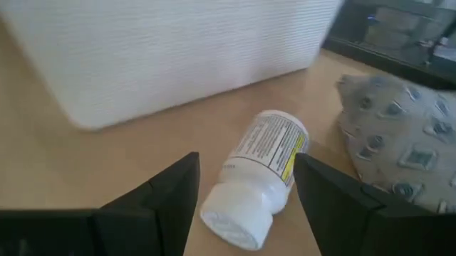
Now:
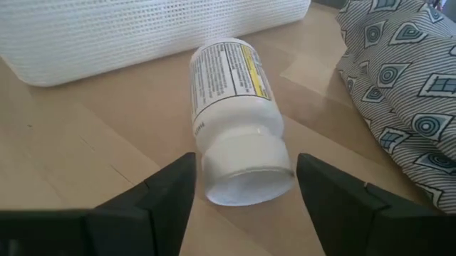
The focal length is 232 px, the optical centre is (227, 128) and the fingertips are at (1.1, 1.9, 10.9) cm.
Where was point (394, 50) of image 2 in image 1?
[381, 123]
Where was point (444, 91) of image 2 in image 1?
[418, 163]
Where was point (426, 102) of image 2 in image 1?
[403, 171]
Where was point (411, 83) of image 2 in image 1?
[392, 153]
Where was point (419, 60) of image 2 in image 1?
[399, 134]
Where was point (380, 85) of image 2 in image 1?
[369, 149]
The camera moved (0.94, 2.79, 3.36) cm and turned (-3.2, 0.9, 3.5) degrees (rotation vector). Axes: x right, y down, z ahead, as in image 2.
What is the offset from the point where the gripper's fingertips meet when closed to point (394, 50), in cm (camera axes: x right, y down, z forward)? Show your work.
Match in image 1: (381, 123)
Lens distortion: small
With the camera's turn undone = (381, 123) rotated by (3.2, -0.9, -3.5) degrees = (375, 101)
Shift in y = 101 - 50 = 51 px
Pixels from centre = 101 - 128 = -27 px
Depth = (focal length * move down - pixels from centre * move ahead) / shift = (232 * 2.79 - (-27) * 3.36) / 51 = (647.28 - (-90.72)) / 51 = 738 / 51 = 14.5 cm
Right of the camera ≈ 10.6 cm
Down from the camera ≈ -5.0 cm
Offset = (right, down, depth) - fingertips = (10.6, -5.0, 14.5) - (1.1, 1.9, 10.9) = (9.5, -6.9, 3.6) cm
Between the fingers? no
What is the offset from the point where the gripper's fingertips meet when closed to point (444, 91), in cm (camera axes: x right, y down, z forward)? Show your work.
Match in image 1: (418, 163)
Lens distortion: small
With the camera's turn undone = (418, 163) rotated by (3.2, -0.9, -3.5) degrees = (412, 138)
Shift in y = 138 - 91 = 47 px
Pixels from centre = 138 - 128 = 10 px
Depth = (focal length * move down - pixels from centre * move ahead) / shift = (232 * 2.79 - 10 * 3.36) / 47 = (647.28 - 33.6) / 47 = 613.68 / 47 = 13.1 cm
Right of the camera ≈ 12.5 cm
Down from the camera ≈ -2.1 cm
Offset = (right, down, depth) - fingertips = (12.5, -2.1, 13.1) - (1.1, 1.9, 10.9) = (11.4, -4.0, 2.2) cm
Between the fingers? no
